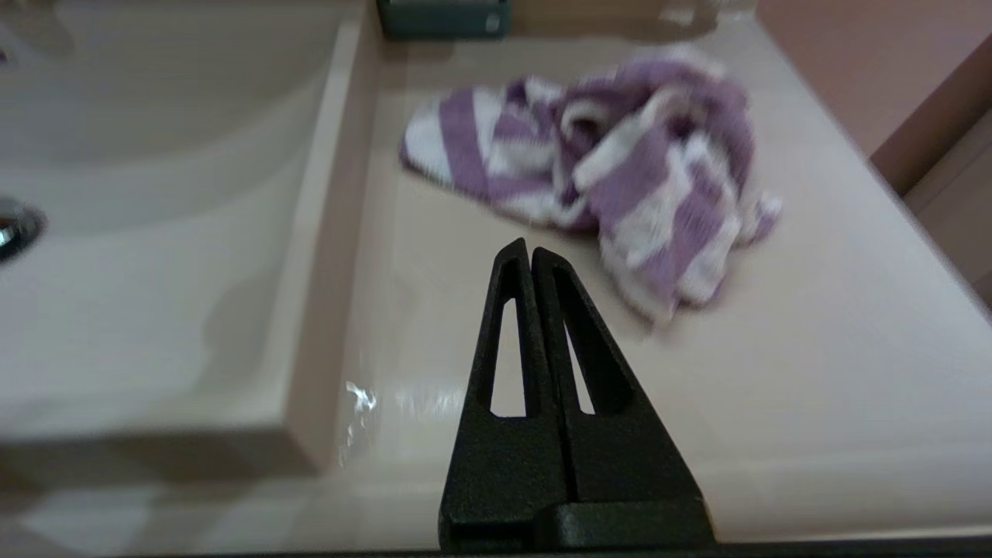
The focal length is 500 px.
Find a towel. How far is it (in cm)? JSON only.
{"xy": [611, 156], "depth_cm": 26.2}
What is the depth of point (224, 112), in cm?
40.6
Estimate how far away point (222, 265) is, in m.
0.336
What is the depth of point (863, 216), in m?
0.327
